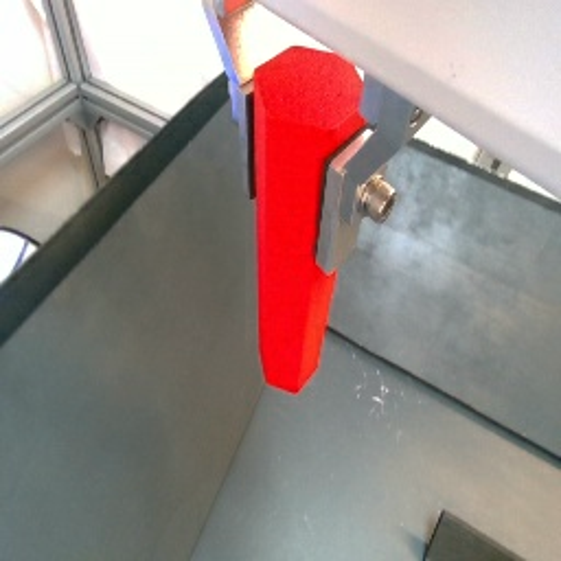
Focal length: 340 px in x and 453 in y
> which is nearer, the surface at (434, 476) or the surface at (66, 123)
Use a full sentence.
The surface at (434, 476) and the surface at (66, 123) differ in depth, and the closer of them is the surface at (434, 476).
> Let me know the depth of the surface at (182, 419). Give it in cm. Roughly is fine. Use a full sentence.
In camera coordinates, the surface at (182, 419) has a depth of 32 centimeters.
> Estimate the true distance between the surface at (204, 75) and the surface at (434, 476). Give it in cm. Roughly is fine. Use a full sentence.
The real-world distance between the surface at (204, 75) and the surface at (434, 476) is approximately 59 centimeters.
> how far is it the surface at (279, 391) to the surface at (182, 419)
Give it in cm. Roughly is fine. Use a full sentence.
Measured point to point, the surface at (279, 391) and the surface at (182, 419) are 13 centimeters apart.
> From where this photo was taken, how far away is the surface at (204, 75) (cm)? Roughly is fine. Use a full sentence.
In this image, the depth of the surface at (204, 75) is roughly 62 centimeters.
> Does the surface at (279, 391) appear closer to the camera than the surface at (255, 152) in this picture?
No.
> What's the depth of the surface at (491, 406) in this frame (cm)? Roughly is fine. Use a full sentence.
The distance between the lens and the surface at (491, 406) is 41 centimeters.
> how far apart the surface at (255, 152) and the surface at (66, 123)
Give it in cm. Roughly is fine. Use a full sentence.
Measured point to point, the surface at (255, 152) and the surface at (66, 123) are 77 centimeters apart.
